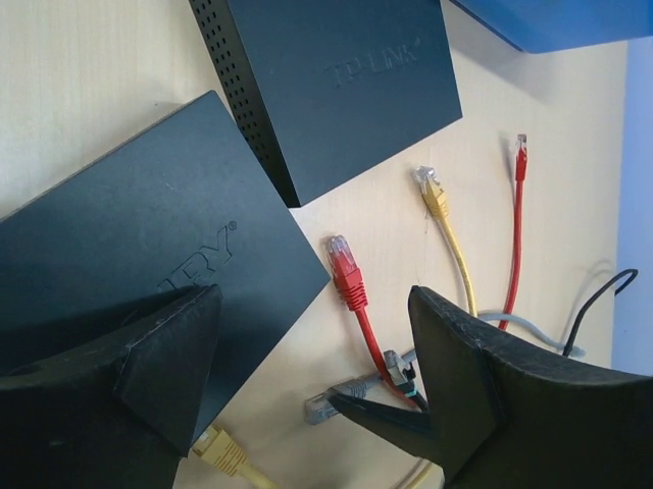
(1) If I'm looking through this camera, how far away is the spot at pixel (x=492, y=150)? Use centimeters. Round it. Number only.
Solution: 36
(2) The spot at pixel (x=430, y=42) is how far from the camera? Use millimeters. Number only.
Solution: 240
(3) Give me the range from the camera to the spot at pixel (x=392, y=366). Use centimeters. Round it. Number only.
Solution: 23
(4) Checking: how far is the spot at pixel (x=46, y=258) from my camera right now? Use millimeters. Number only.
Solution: 114
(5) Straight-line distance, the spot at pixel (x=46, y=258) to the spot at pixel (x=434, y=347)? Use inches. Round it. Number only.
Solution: 5
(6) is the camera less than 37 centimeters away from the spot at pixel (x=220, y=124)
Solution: yes
